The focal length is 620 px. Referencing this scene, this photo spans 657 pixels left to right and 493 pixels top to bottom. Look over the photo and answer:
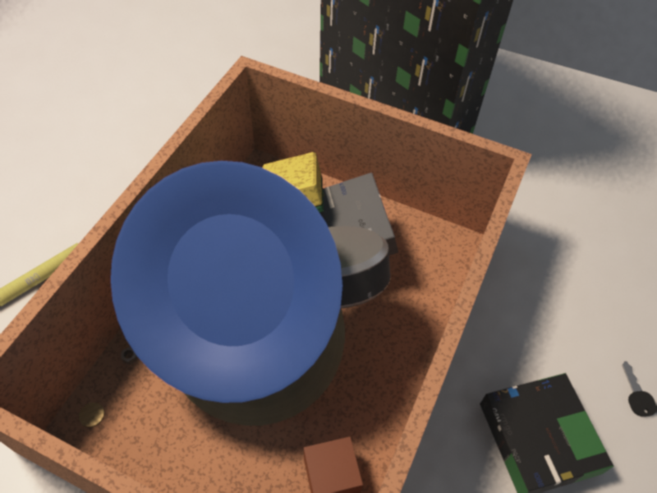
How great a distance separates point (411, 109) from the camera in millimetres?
677

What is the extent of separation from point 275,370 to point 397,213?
268 mm

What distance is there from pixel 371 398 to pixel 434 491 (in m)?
0.09

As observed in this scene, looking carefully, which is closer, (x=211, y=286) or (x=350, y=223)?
(x=211, y=286)

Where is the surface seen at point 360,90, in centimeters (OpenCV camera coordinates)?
(3.7, -18.3, 72.8)

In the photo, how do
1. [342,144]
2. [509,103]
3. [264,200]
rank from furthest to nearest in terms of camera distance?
[509,103] → [342,144] → [264,200]

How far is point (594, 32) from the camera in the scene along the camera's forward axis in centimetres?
209.7

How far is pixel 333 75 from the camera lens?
0.75 metres

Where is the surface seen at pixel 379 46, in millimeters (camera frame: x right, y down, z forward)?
(54, -212, 657)

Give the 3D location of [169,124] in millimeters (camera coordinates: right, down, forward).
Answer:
(-189, -145, 734)

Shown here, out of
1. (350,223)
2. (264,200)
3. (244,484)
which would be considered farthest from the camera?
(350,223)

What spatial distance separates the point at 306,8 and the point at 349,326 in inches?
19.68

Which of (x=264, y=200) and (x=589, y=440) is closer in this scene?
(x=264, y=200)

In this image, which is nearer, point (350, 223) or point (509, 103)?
point (350, 223)

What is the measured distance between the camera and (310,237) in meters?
0.45

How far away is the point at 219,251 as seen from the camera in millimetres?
471

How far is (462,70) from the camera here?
58.7 centimetres

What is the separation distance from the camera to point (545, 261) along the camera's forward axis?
636 millimetres

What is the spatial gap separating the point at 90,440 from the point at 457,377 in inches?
12.69

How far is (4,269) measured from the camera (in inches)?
24.24

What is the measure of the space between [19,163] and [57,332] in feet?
0.97

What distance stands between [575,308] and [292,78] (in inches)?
14.05

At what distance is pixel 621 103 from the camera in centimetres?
77.4
